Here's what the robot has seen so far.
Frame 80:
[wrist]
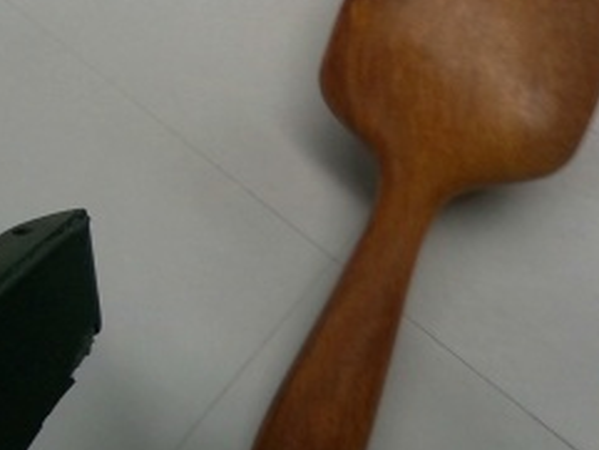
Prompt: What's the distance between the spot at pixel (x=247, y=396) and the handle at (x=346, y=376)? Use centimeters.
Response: 4.0 centimeters

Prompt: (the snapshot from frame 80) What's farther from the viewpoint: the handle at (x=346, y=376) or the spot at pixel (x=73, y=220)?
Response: the handle at (x=346, y=376)

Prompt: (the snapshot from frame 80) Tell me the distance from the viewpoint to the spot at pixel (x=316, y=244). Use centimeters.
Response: 18.5 centimeters

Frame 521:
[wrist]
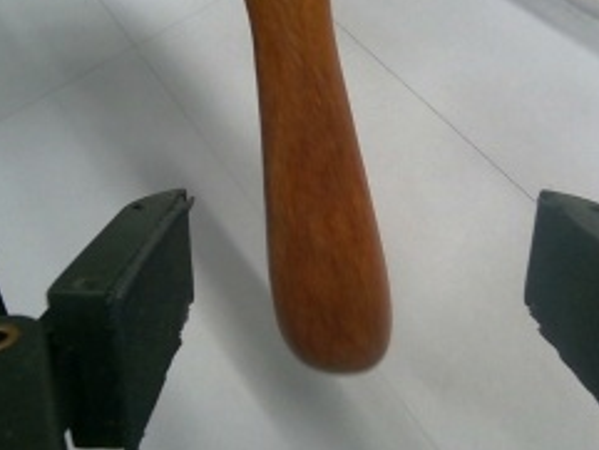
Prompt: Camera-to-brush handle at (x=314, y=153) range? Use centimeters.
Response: 12.3 centimeters

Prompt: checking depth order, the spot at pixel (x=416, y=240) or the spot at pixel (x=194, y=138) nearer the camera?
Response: the spot at pixel (x=416, y=240)

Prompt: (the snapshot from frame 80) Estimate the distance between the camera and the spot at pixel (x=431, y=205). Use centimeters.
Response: 15.6 centimeters

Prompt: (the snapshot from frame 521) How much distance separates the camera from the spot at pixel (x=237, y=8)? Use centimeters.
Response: 29.4 centimeters

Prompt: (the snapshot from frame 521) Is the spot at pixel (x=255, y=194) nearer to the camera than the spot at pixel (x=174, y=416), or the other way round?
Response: the spot at pixel (x=174, y=416)

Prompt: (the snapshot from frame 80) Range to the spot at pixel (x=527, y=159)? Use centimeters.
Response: 15.2 centimeters

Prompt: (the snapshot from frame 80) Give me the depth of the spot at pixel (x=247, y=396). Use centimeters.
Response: 17.3 centimeters

